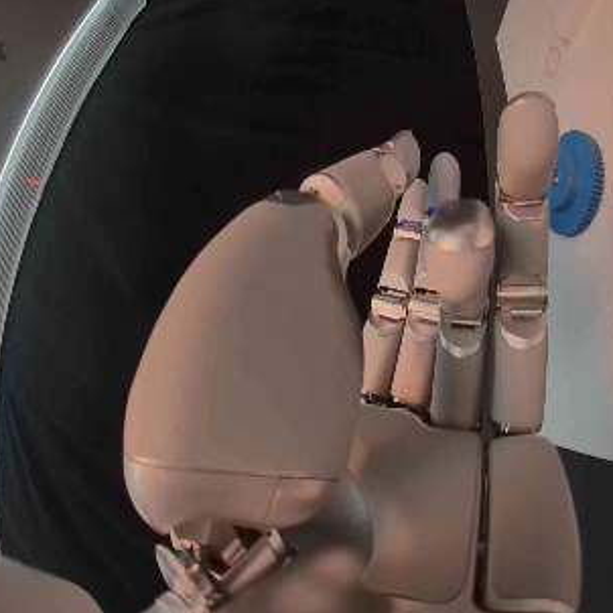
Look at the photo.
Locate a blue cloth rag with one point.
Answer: not visible
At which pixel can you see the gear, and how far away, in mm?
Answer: 575,183, 117 millimetres
